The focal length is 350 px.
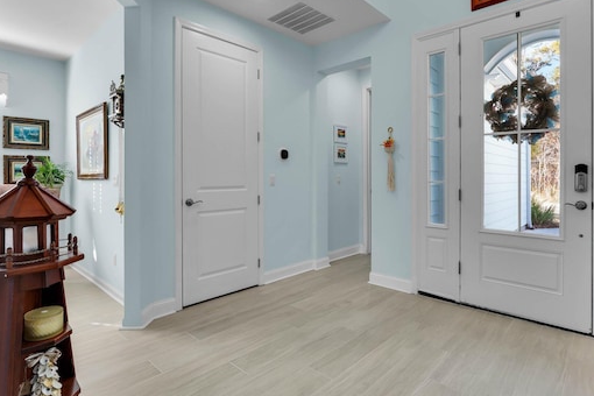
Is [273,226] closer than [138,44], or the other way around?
[138,44]

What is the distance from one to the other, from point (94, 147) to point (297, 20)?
2476 millimetres

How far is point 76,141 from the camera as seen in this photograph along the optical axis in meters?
4.35

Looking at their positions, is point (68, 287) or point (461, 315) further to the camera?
point (68, 287)

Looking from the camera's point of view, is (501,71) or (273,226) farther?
(273,226)

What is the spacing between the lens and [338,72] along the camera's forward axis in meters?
4.25

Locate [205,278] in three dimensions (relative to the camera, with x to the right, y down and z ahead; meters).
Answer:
(-0.79, 0.70, 3.18)

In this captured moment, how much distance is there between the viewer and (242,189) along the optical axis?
3413 millimetres

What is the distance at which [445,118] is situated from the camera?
294 cm

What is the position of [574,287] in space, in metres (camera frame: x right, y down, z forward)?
(1.94, 0.62, 2.36)

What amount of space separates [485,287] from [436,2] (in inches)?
97.0

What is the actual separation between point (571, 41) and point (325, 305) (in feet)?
8.93

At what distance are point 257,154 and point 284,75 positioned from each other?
0.95m

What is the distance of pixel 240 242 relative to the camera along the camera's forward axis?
3.41 m

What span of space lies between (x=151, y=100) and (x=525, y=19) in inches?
115

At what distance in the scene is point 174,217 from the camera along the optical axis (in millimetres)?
2951

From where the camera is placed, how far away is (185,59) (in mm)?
2945

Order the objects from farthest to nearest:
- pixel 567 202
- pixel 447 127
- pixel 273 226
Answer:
pixel 273 226 > pixel 447 127 > pixel 567 202

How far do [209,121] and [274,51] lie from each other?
111 cm

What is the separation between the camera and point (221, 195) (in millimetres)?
3261

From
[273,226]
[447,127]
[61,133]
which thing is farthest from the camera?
[61,133]

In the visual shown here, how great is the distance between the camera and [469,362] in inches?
81.6

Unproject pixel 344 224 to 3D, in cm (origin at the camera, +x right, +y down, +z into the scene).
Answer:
(65, 35, 474)
